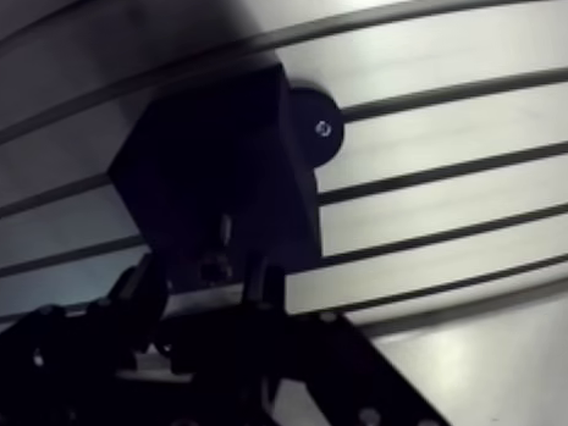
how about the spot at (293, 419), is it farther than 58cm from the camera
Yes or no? no
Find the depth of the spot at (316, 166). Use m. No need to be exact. 0.24m
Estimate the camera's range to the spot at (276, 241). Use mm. 203mm
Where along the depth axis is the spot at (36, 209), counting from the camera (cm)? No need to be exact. 28cm
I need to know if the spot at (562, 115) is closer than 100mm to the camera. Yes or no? no
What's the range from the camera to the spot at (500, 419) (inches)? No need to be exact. 17in
